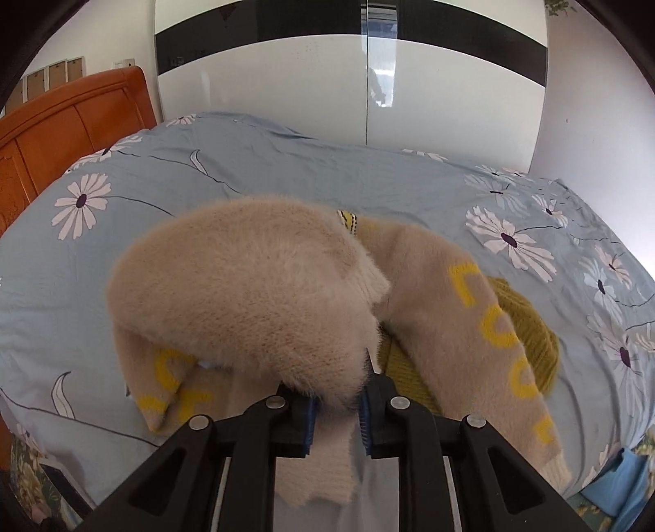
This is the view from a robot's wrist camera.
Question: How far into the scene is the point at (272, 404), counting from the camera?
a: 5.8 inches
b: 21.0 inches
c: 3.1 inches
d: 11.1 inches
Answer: c

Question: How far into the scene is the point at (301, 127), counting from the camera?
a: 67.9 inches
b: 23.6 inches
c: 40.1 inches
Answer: c

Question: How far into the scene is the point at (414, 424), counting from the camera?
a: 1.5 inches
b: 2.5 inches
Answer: b

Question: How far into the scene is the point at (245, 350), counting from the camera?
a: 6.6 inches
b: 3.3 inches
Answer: b

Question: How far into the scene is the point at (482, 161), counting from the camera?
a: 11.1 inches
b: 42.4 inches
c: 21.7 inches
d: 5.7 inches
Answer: b

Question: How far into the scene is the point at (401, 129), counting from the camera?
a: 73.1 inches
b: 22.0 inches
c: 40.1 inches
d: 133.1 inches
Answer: c

